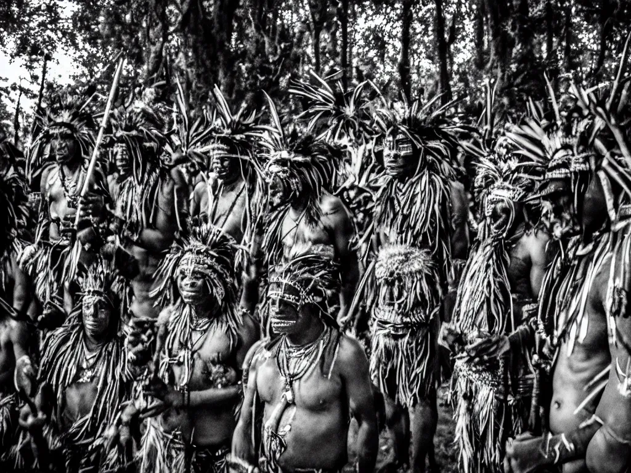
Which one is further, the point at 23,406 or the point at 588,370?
the point at 23,406

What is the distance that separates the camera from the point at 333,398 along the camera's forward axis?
12.6 ft

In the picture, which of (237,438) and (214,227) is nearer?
(237,438)

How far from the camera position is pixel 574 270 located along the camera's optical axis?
135 inches

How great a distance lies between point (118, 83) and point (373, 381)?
117 inches

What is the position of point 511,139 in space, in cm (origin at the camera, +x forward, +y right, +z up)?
(430, 101, 50)

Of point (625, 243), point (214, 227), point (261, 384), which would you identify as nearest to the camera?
point (625, 243)

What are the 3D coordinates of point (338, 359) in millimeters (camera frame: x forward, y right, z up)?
(3877, 107, -573)

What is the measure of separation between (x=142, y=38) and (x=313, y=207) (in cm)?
572

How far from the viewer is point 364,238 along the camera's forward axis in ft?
17.8

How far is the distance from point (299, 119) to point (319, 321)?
2889mm

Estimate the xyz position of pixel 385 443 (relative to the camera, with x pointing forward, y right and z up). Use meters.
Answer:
(5.19, 0.43, -1.28)

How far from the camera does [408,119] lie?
5.32m

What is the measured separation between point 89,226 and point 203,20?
16.7 feet

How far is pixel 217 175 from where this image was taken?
614 cm

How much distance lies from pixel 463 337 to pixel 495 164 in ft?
4.01

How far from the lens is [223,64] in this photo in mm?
9562

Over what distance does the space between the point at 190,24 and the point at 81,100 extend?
11.8 ft

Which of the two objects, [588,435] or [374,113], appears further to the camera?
[374,113]

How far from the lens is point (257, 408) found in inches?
159

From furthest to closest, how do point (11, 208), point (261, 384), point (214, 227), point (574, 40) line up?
point (574, 40), point (11, 208), point (214, 227), point (261, 384)

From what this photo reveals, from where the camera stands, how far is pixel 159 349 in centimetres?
484

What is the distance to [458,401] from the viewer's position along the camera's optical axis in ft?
16.1
